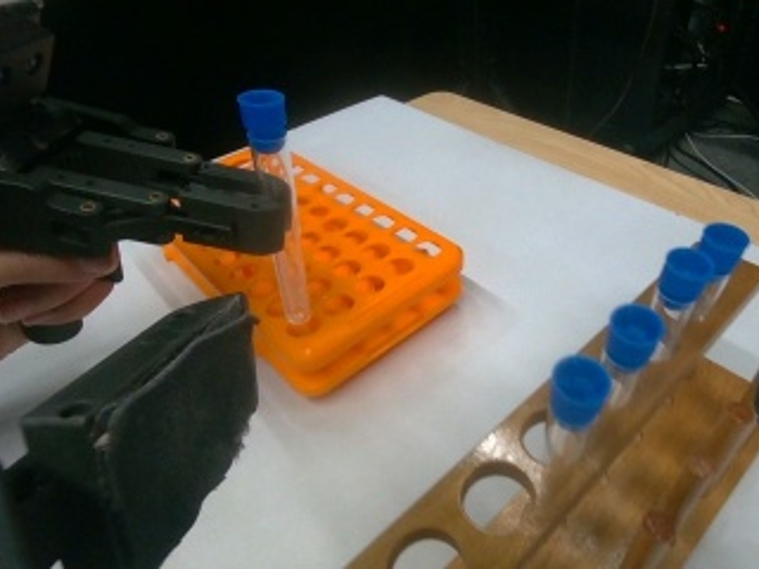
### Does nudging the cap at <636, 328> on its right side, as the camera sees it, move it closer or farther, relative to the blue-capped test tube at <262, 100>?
closer

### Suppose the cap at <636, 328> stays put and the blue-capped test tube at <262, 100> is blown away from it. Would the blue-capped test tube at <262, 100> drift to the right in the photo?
no

